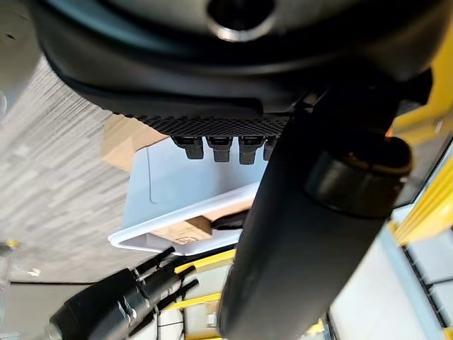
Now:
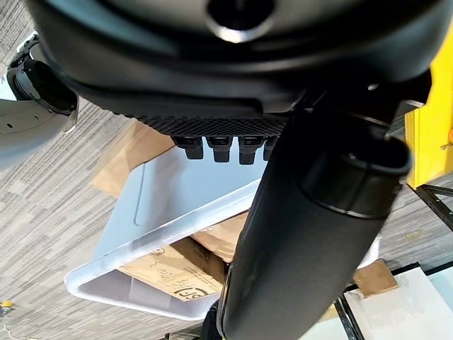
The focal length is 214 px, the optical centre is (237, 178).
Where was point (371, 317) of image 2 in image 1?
hidden
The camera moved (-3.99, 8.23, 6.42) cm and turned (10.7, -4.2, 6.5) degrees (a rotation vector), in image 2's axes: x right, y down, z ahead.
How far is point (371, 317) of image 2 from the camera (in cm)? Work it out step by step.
In image 1: hidden, so can't triangulate
Depth: about 158.6 cm
